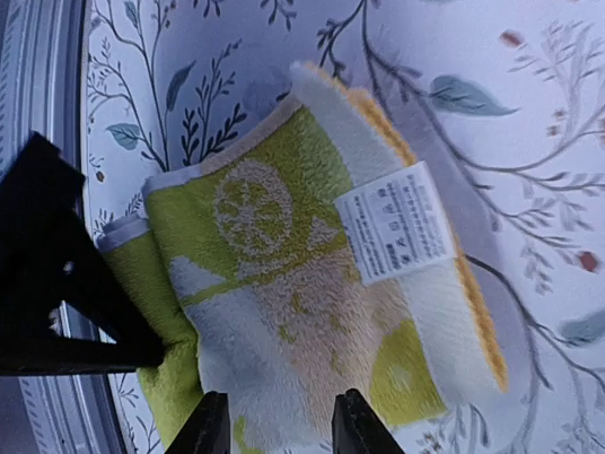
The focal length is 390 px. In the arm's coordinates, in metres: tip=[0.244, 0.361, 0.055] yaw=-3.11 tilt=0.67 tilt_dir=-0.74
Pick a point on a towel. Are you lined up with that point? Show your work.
Towel: pixel (255, 269)
Where the gripper would land, going straight down: (345, 348)
Gap right in the picture ≈ -0.036 m
Gap up in the picture ≈ 0.029 m
Picture right, in the arm's axes = (cos(yaw), sin(yaw)) = (cos(-3.11), sin(-3.11)) = (-1.000, -0.032)
Picture up, in the arm's axes = (-sin(yaw), cos(yaw)) = (0.032, -1.000)
Move = gap right × picture right + gap up × picture up = -0.036 × (-1.000, -0.032) + 0.029 × (0.032, -1.000) = (0.037, -0.028) m
Goal = tip + move = (0.244, 0.361) + (0.037, -0.028) = (0.281, 0.333) m
Length of the move = √(0.037² + (-0.028)²) = 0.046 m
Lined up (within 0.02 m)? 0.046 ≥ 0.02, so no
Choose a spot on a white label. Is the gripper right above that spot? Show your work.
White label: pixel (393, 217)
Where the gripper would land, going straight down: (345, 348)
Gap right in the picture ≈ 0.019 m
Gap up in the picture ≈ 0.048 m
Picture right, in the arm's axes = (cos(yaw), sin(yaw)) = (cos(-3.11), sin(-3.11)) = (-1.000, -0.032)
Picture up, in the arm's axes = (-sin(yaw), cos(yaw)) = (0.032, -1.000)
Move = gap right × picture right + gap up × picture up = 0.019 × (-1.000, -0.032) + 0.048 × (0.032, -1.000) = (-0.017, -0.049) m
Goal = tip + move = (0.244, 0.361) + (-0.017, -0.049) = (0.227, 0.312) m
Length of the move = √((-0.017)² + (-0.049)²) = 0.052 m
Lined up (within 0.02 m)? 0.052 ≥ 0.02, so no
